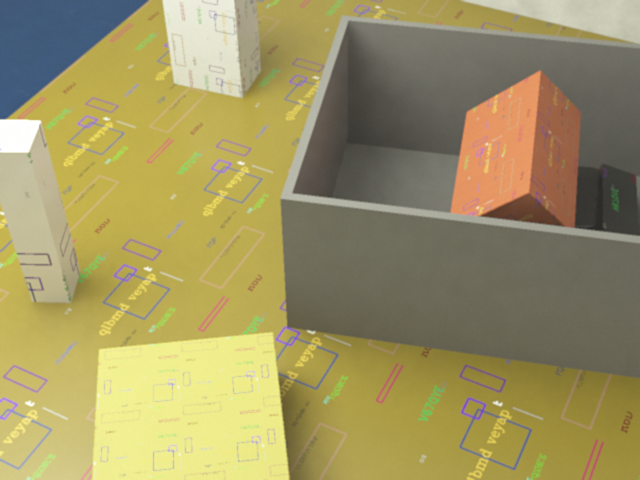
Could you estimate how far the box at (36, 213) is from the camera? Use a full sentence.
Judging by eye, the box at (36, 213) is 89.8 centimetres from the camera.
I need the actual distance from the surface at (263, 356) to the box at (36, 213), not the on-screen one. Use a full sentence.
The real-world distance between the surface at (263, 356) and the box at (36, 213) is approximately 25.0 centimetres.
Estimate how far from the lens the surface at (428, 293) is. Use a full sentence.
Judging by eye, the surface at (428, 293) is 88.6 centimetres from the camera.
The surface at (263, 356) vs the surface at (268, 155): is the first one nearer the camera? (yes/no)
yes
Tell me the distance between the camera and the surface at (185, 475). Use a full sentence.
From the viewpoint of this photo, the surface at (185, 475) is 77.2 centimetres away.
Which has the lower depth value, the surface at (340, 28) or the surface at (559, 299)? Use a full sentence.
Comparing the surface at (340, 28) with the surface at (559, 299), the nearer to the camera is the surface at (559, 299).
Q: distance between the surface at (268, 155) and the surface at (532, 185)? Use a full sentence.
The distance of the surface at (268, 155) from the surface at (532, 185) is about 39.2 centimetres.
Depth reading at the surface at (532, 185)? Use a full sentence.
The camera is separated from the surface at (532, 185) by 84.8 centimetres.
